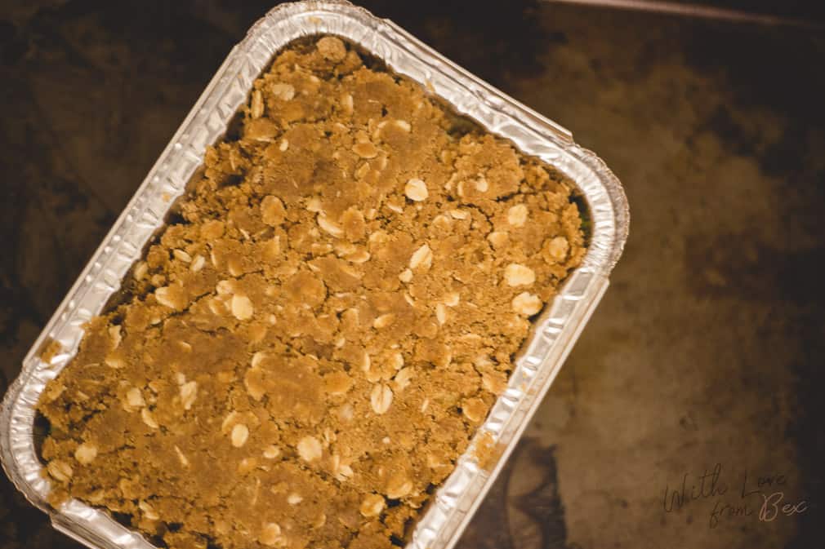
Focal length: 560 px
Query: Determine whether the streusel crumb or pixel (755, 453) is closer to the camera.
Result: the streusel crumb
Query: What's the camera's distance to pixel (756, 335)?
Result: Roughly 21.6 cm from the viewpoint.
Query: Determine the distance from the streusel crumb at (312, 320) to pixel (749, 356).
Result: It's about 16.7 cm.
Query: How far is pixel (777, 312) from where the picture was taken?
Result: Pixel (777, 312) sits about 21.7 cm away.
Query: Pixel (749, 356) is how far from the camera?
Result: Close to 21.5 cm.
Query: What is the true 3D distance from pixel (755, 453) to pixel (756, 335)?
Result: I'd say 4.5 cm.
